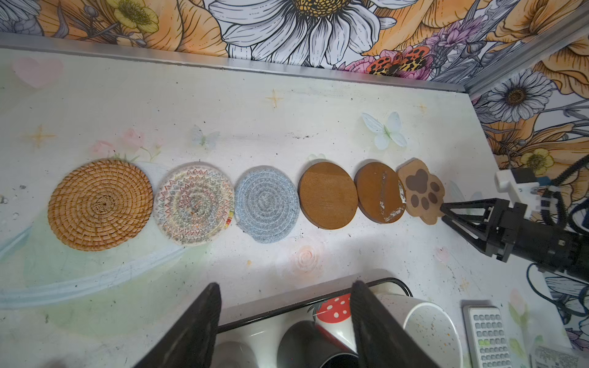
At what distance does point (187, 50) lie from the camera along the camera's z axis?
379 mm

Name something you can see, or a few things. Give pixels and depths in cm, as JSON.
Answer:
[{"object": "rattan coaster", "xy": [100, 204], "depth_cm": 25.8}]

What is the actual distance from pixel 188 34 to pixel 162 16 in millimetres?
41

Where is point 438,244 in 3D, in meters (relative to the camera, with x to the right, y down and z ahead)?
(0.298, 0.124, 0.405)

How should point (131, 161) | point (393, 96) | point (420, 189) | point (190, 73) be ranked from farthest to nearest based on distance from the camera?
point (393, 96) > point (420, 189) > point (190, 73) > point (131, 161)

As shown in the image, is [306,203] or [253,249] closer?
[253,249]

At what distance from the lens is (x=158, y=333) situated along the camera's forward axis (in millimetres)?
244

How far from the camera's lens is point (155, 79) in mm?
330

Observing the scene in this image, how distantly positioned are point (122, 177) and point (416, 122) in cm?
57.8

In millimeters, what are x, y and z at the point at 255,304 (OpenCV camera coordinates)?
(-44, 162, 281)

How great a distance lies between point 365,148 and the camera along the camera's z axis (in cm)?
41.9

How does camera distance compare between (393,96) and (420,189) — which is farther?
(393,96)

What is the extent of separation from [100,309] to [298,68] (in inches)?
18.73

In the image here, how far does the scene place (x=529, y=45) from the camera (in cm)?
50.4

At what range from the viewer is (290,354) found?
0.795 feet

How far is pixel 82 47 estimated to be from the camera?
0.321 metres

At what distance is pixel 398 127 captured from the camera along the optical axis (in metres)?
0.465

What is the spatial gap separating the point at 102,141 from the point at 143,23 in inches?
7.35
